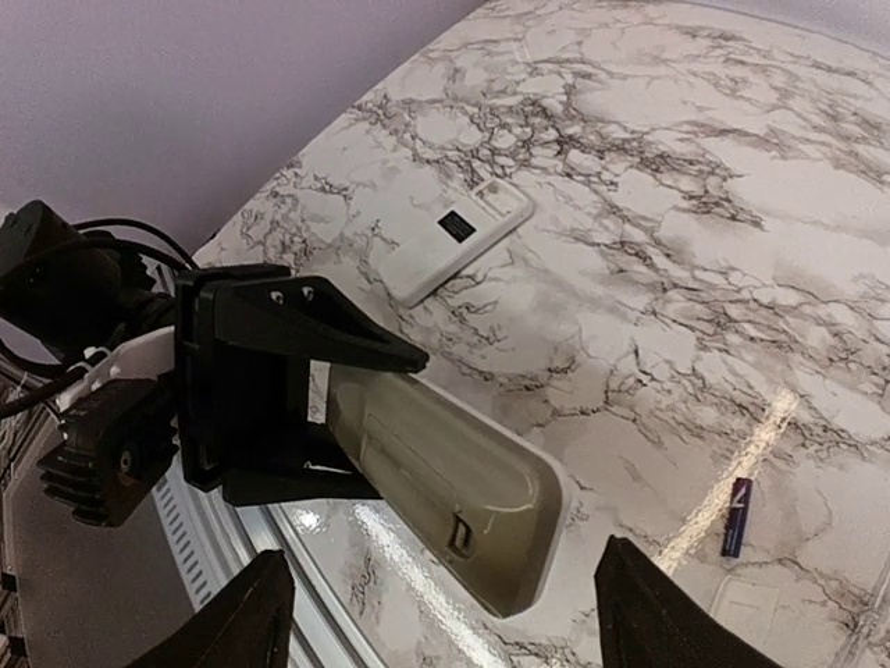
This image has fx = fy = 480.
Q1. Which way should you move, and how far in each direction, so you point directly at the white remote (centimeters)? Answer in JSON. Use signs: + is right and up.
A1. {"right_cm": 3.5, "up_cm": 0.1}

Q2. What left-right shift would put the TCP in line with the purple battery (centimeters)? Answer in JSON. Positive means right.
A2. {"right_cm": 16.1}

